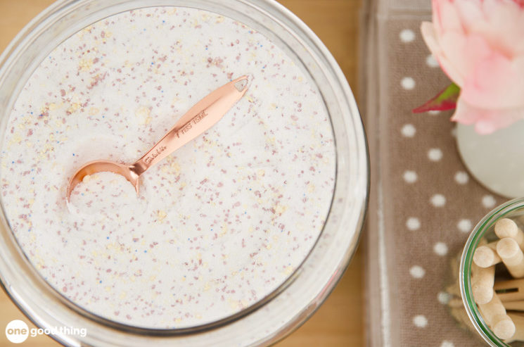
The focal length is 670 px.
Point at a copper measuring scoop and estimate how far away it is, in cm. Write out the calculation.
Location: (174, 136)
Edge pixels: (68, 200), (247, 87)
Apparent size = √((247 - 68)² + (200 - 87)²) = 212 px
Physical size ≈ 11.4 cm
Distance = focal length × physical size / apparent size = 670 × 11.4 / 212 = 36.0 cm
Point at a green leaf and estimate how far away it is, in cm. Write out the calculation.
Location: (441, 100)
Edge pixels: (413, 112), (459, 91)
Apparent size = √((459 - 413)² + (112 - 91)²) = 51 px
Physical size ≈ 2.5 cm
Distance = focal length × physical size / apparent size = 670 × 2.5 / 51 = 32.8 cm
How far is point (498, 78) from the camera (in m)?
0.29
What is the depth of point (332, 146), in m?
0.37
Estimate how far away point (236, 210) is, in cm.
36.5
